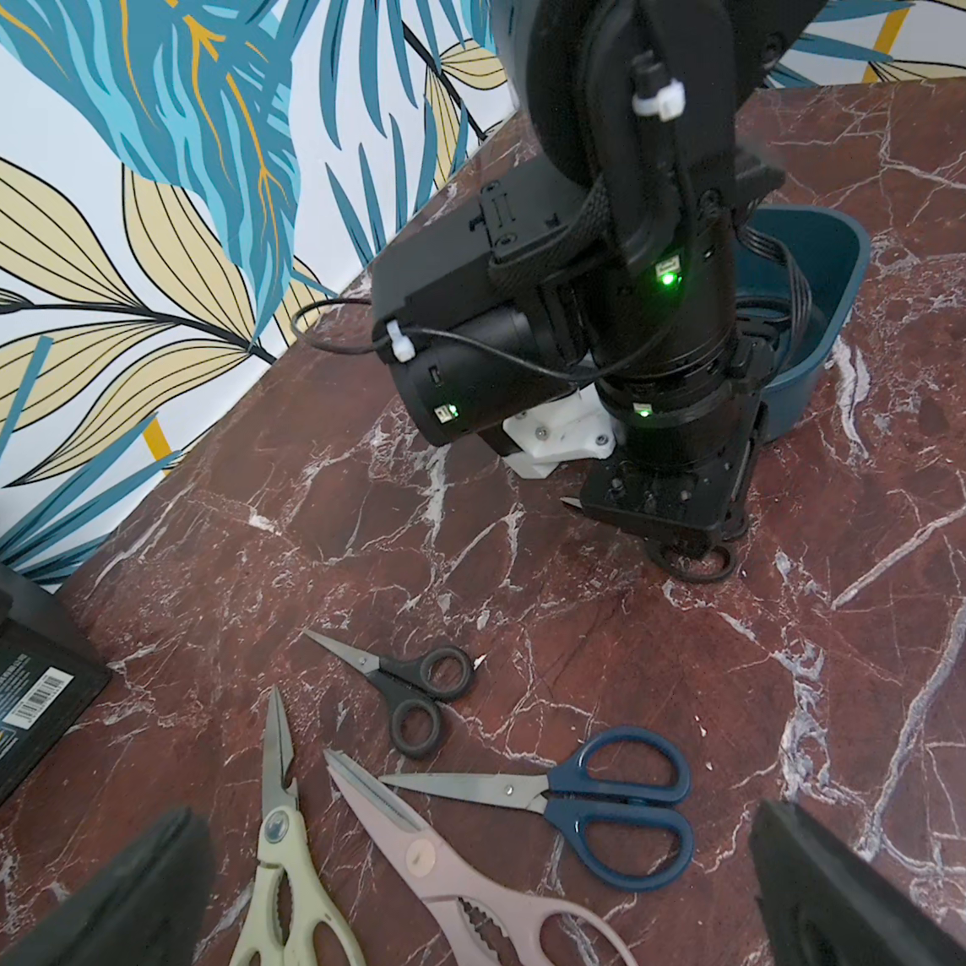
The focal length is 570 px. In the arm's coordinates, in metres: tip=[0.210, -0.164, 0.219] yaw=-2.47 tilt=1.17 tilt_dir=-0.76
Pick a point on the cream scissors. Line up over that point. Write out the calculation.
Cream scissors: at (279, 876)
Going straight down, the gripper lands at: (627, 929)
Error right in the picture: about -0.183 m
Error up in the picture: about 0.025 m
Picture right, in the arm's axes = (cos(yaw), sin(yaw)) = (cos(-2.47), sin(-2.47)) = (-0.783, -0.622)
Picture up, in the arm's axes = (-sin(yaw), cos(yaw)) = (0.622, -0.783)
Move = error right * picture right + error up * picture up = -0.183 * (-0.783, -0.622) + 0.025 * (0.622, -0.783) = (0.159, 0.094) m
New position = tip + move = (0.210, -0.164) + (0.159, 0.094) = (0.369, -0.070) m
Length of the move = sqrt(0.159^2 + 0.094^2) = 0.185 m
Already lined up (within 0.02 m)? 0.185 >= 0.02, so no
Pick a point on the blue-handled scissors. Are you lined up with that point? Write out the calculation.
Blue-handled scissors: at (601, 806)
Going straight down, the gripper lands at: (627, 929)
Error right in the picture: about -0.004 m
Error up in the picture: about 0.044 m
Picture right, in the arm's axes = (cos(yaw), sin(yaw)) = (cos(-2.47), sin(-2.47)) = (-0.783, -0.622)
Picture up, in the arm's axes = (-sin(yaw), cos(yaw)) = (0.622, -0.783)
Move = error right * picture right + error up * picture up = -0.004 * (-0.783, -0.622) + 0.044 * (0.622, -0.783) = (0.030, -0.032) m
New position = tip + move = (0.210, -0.164) + (0.030, -0.032) = (0.240, -0.196) m
Length of the move = sqrt(0.030^2 + (-0.032)^2) = 0.044 m
Lined up (within 0.02 m)? 0.044 >= 0.02, so no
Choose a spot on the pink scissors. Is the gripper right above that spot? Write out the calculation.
Pink scissors: at (451, 868)
Going straight down, the gripper lands at: (627, 929)
Error right in the picture: about -0.083 m
Error up in the picture: about 0.025 m
Picture right, in the arm's axes = (cos(yaw), sin(yaw)) = (cos(-2.47), sin(-2.47)) = (-0.783, -0.622)
Picture up, in the arm's axes = (-sin(yaw), cos(yaw)) = (0.622, -0.783)
Move = error right * picture right + error up * picture up = -0.083 * (-0.783, -0.622) + 0.025 * (0.622, -0.783) = (0.081, 0.032) m
New position = tip + move = (0.210, -0.164) + (0.081, 0.032) = (0.291, -0.132) m
Length of the move = sqrt(0.081^2 + 0.032^2) = 0.087 m
Lined up (within 0.02 m)? 0.087 >= 0.02, so no
